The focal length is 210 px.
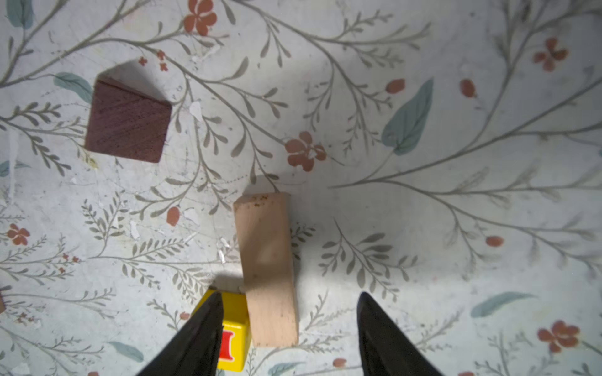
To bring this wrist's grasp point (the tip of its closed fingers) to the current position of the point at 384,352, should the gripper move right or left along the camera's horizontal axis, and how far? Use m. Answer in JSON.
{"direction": "right", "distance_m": 0.032}

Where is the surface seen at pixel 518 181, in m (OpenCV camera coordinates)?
(0.108, -0.001, 0.099)

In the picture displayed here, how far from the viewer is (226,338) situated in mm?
107

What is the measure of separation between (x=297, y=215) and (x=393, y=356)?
0.065 meters

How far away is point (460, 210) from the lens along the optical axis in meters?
0.104

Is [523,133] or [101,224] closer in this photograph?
[523,133]

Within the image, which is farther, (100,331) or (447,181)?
(100,331)

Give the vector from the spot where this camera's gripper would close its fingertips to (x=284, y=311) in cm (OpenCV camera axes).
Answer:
(-0.2, 1.1, 1.3)

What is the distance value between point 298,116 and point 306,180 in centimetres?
3.0

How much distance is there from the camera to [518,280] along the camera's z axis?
0.108 m

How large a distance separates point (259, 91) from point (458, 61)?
0.294 feet

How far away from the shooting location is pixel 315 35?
0.311 feet

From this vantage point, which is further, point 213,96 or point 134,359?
point 134,359

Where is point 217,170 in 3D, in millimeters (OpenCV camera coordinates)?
(-38, -6, 111)

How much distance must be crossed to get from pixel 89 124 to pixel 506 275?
0.209m

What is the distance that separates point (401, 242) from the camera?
0.110m

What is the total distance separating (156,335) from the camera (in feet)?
0.441

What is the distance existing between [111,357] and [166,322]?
0.052 meters

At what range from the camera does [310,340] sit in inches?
4.94

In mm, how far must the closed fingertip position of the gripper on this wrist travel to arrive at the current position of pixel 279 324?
23

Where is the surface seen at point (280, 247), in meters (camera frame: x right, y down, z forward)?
(-0.005, 0.028, 0.100)

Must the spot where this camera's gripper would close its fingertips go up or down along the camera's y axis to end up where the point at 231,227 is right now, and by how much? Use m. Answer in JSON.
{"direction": "up", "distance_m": 0.028}

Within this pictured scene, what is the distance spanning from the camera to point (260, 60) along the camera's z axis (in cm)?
9.9

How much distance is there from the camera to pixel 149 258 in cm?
12.4

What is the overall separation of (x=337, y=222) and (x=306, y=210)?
17 millimetres
